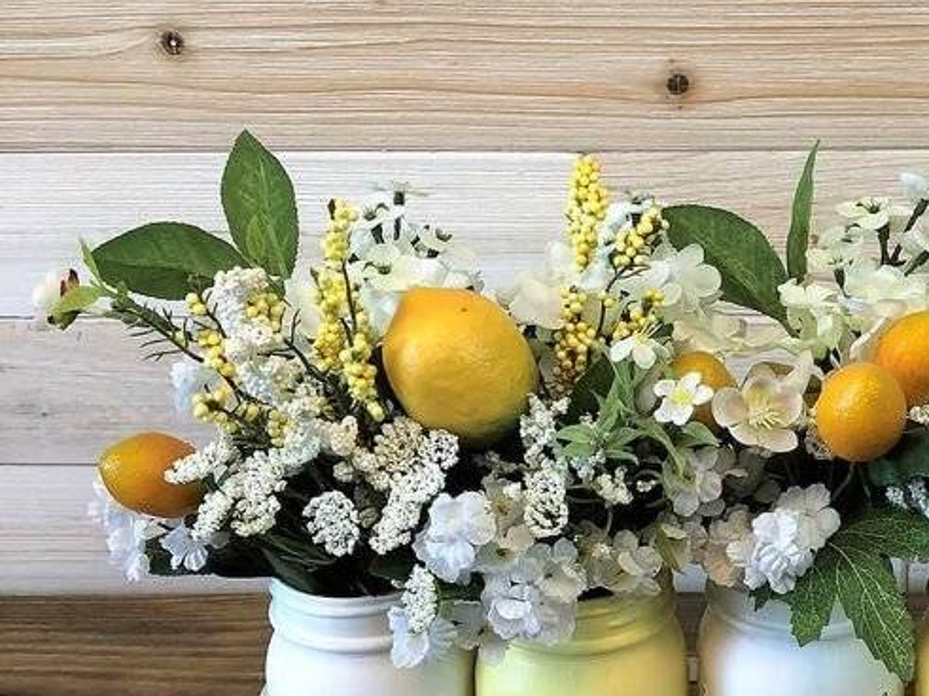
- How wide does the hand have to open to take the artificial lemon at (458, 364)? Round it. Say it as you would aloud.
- Six centimetres.
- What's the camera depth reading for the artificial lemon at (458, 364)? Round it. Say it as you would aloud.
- Eighty-three centimetres.
